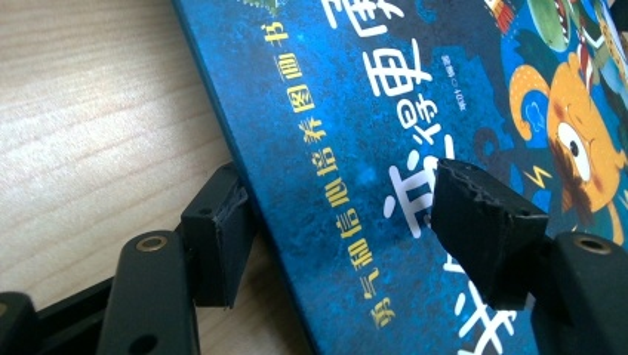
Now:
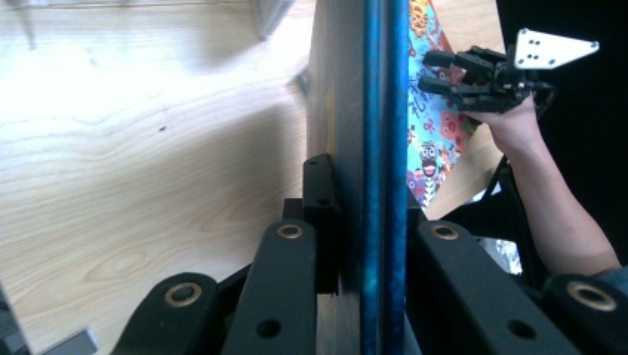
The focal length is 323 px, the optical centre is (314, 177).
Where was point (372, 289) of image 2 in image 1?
moved
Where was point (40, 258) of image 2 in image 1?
out of view
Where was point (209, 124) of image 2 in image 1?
out of view
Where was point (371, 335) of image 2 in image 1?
moved
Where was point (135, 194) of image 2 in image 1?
out of view
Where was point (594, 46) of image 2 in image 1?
out of view
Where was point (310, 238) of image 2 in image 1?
on the gripper
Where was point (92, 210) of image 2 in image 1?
out of view
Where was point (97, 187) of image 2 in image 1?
out of view
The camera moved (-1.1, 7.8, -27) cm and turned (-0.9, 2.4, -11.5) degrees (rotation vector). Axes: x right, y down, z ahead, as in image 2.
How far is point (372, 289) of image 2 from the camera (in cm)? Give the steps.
Same point in image 1: it moved, so can't triangulate
Estimated depth ≈ 6.8 cm
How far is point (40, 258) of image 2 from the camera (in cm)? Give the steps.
Same point in image 1: out of view, so can't triangulate
Estimated depth ≈ 24.7 cm
